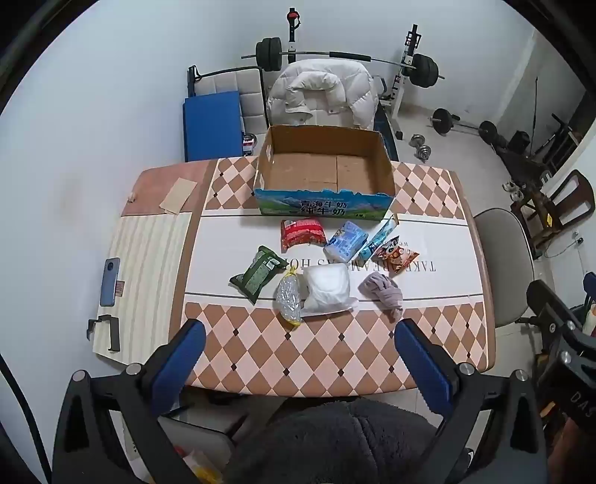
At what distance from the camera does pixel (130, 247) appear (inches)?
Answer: ~21.7 in
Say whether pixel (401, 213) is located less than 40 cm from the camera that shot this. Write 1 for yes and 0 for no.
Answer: 0
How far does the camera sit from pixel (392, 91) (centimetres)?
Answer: ~163.9 cm
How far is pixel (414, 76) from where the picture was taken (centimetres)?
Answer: ~124.1 cm
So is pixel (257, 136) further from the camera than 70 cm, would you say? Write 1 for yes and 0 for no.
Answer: 1
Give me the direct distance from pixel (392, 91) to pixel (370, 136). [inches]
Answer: ~67.5 in
